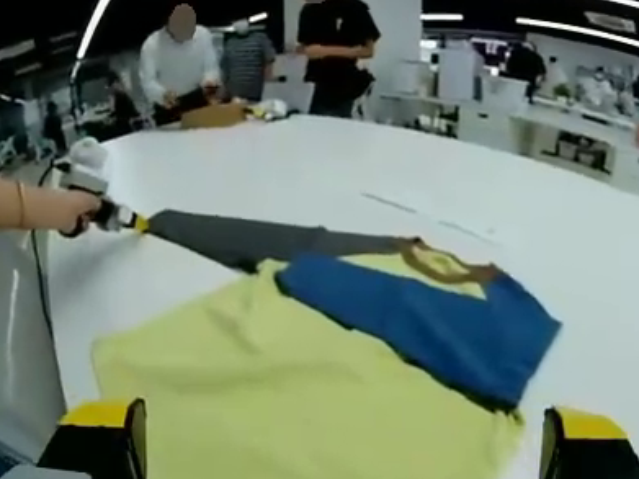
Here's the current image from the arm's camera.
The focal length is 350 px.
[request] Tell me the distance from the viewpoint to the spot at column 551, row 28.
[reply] 435 cm
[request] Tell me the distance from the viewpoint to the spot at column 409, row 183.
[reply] 70 cm
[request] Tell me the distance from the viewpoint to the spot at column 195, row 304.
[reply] 38 cm
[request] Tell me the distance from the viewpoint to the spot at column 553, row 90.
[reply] 415 cm
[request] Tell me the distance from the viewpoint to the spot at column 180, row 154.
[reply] 106 cm
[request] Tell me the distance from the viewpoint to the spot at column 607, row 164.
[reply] 333 cm
